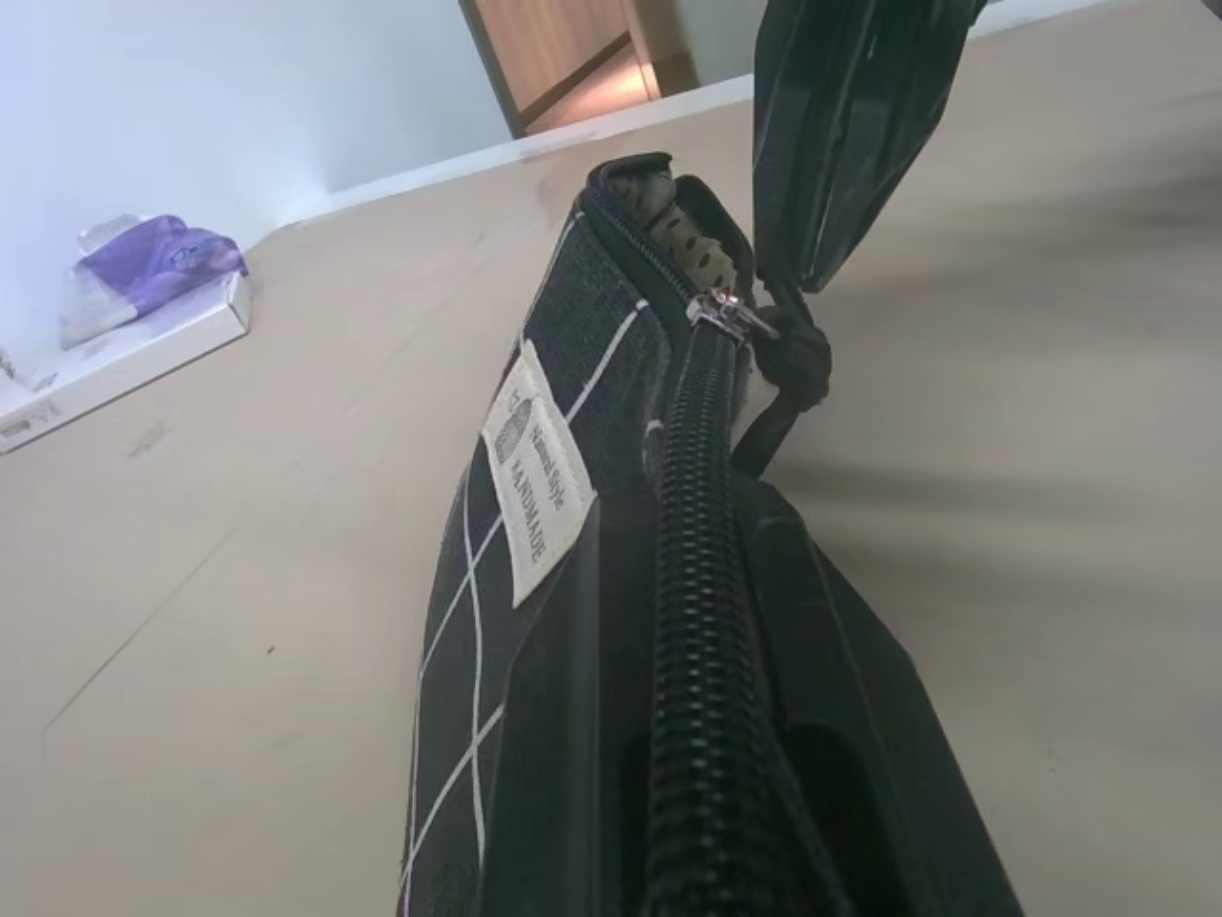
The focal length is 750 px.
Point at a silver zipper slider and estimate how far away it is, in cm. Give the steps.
Position in the image: (715, 306)
Edges: (692, 300), (777, 333)
Apparent span = √((777 - 692)² + (333 - 300)²) = 91 px
Actual span ≈ 1.3 cm
Distance from the camera = focal length · actual span / apparent span = 750 · 1.3 / 91 = 10.7 cm
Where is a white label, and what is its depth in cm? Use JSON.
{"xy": [545, 495], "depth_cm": 12.9}
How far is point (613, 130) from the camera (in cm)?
63.1
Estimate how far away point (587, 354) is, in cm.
13.0
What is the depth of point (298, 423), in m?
0.359
